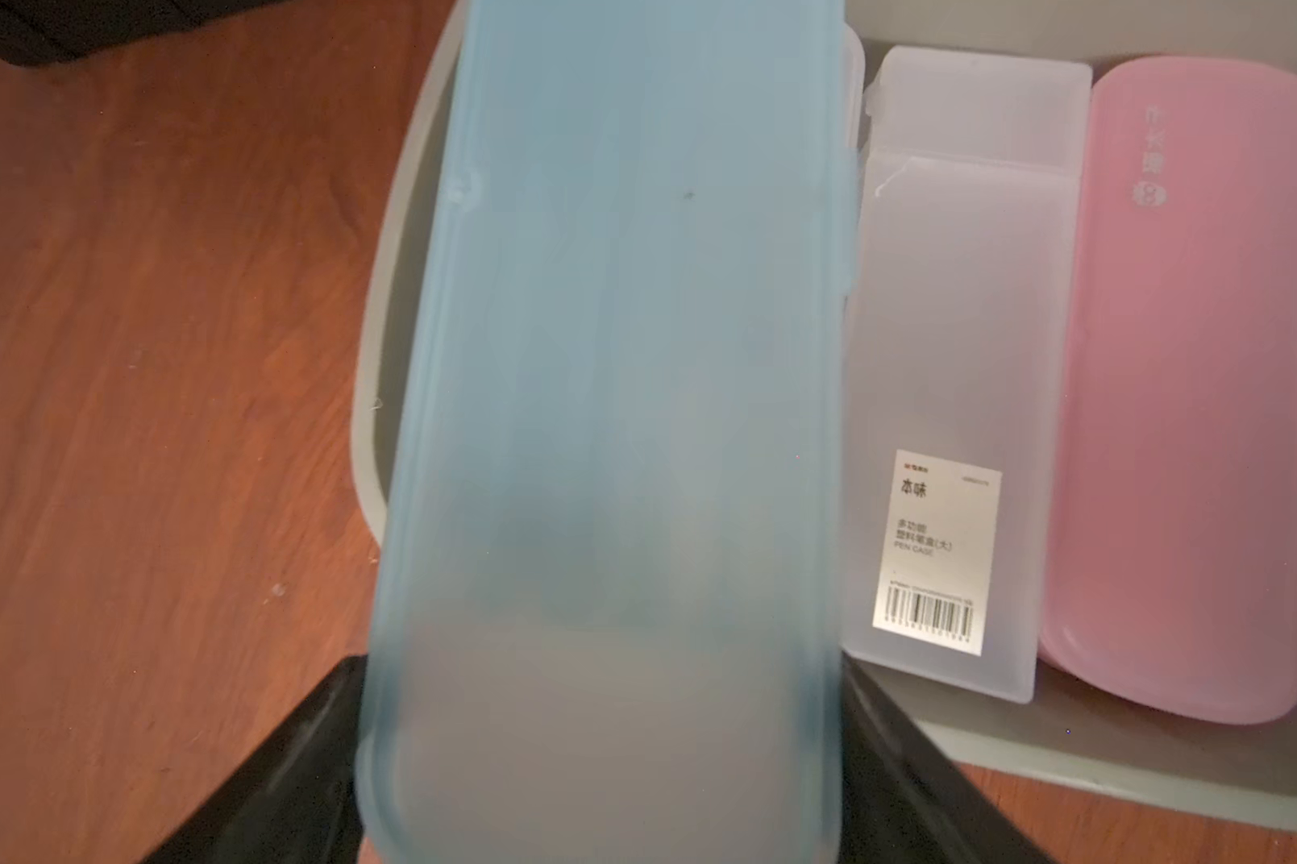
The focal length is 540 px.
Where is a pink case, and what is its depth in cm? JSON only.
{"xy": [1196, 354], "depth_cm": 19.1}
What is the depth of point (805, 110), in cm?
10.2
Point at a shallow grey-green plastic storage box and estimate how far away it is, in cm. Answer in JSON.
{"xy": [1099, 5], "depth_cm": 20.4}
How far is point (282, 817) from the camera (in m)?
0.069
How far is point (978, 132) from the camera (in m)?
0.209
